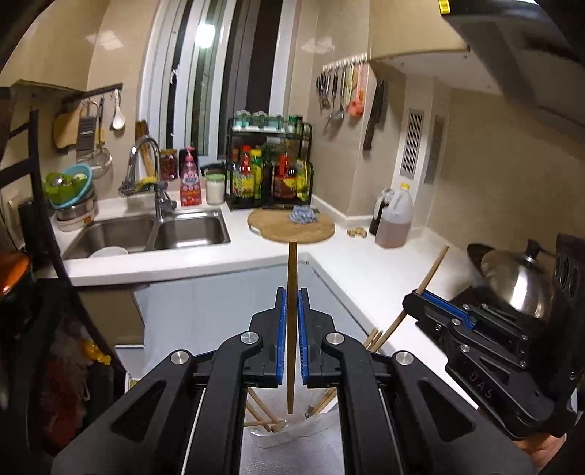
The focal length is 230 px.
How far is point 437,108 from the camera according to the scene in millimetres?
640

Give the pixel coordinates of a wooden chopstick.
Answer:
(291,270)

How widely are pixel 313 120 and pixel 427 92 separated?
57.7 centimetres

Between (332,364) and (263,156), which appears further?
(263,156)

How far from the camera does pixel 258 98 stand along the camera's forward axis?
1.03 metres

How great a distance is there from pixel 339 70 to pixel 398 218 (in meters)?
0.67

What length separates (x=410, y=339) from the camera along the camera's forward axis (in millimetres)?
410

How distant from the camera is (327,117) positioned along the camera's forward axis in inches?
35.57

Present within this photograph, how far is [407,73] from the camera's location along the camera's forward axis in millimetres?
654

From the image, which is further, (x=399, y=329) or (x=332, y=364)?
(x=399, y=329)

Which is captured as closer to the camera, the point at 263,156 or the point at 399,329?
the point at 399,329

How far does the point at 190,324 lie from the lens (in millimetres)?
459

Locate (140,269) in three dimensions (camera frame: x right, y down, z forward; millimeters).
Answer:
(-437, 93, 531)

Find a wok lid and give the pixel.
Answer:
(519, 281)

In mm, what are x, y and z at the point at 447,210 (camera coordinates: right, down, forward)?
(655, -114, 786)

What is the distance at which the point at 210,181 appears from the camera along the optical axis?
992 millimetres

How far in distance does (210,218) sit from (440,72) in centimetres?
111.9

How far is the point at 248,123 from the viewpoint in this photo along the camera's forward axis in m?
0.88

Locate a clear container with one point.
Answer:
(278, 434)

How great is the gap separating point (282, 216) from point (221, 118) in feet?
2.06
